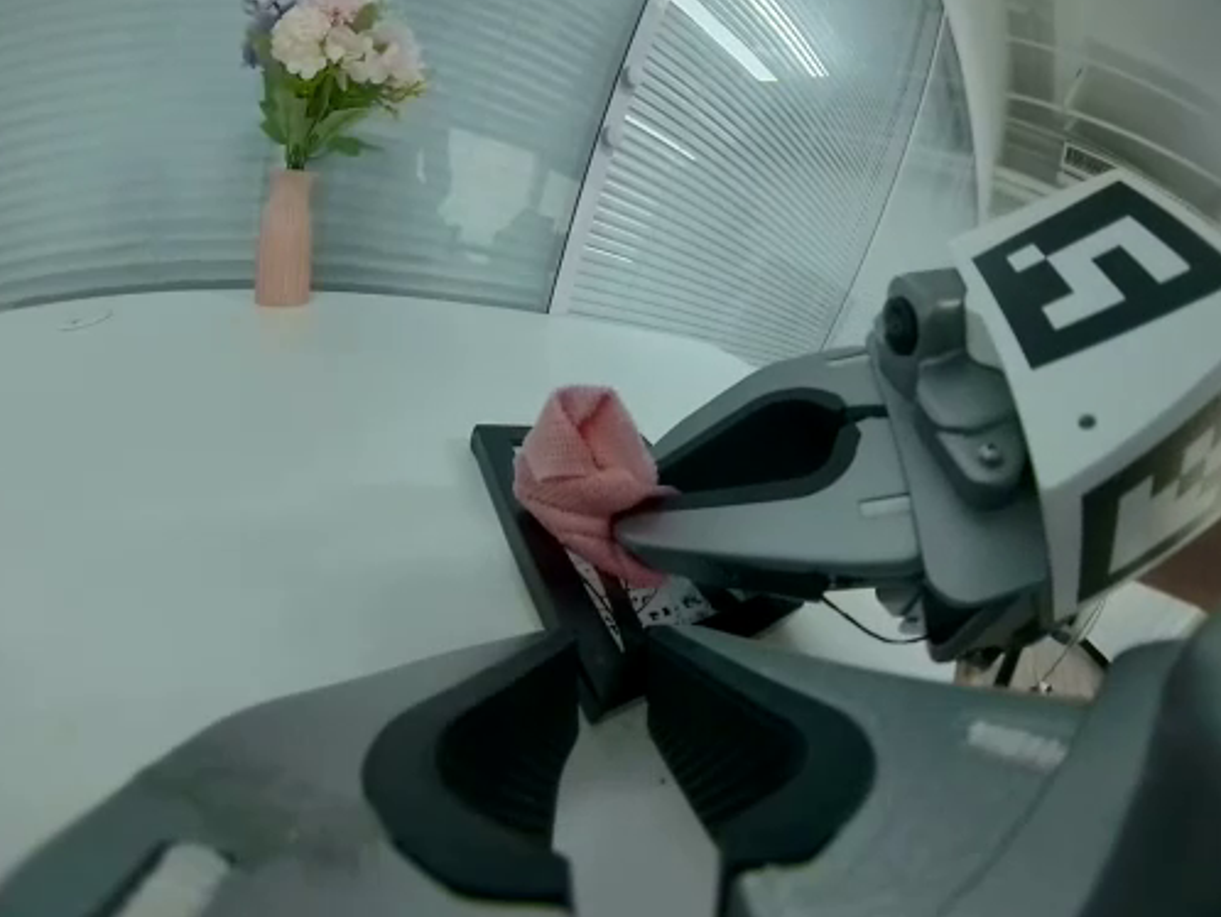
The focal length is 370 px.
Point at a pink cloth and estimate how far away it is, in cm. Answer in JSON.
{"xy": [584, 464], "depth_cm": 12.5}
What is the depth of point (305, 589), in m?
0.102
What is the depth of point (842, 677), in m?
0.061
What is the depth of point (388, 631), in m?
0.104
